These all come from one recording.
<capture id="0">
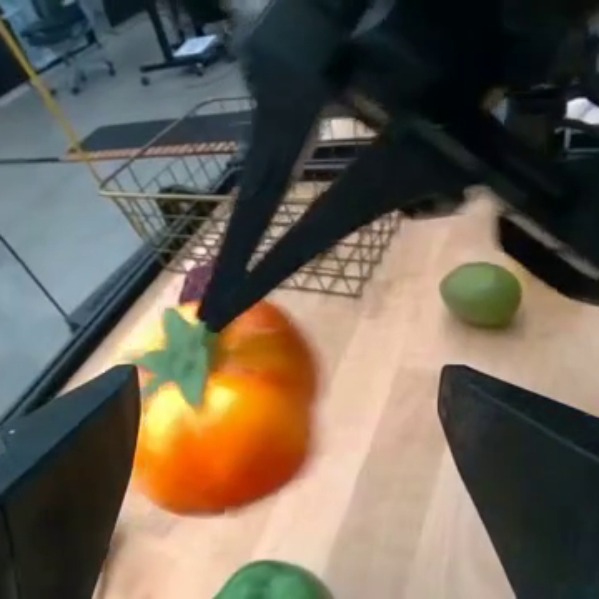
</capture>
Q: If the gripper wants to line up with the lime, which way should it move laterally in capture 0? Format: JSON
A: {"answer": "right"}
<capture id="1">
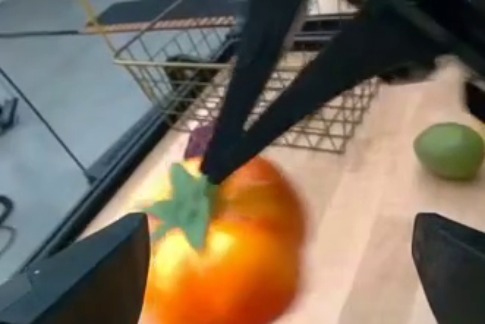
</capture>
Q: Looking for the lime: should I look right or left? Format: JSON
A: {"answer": "right"}
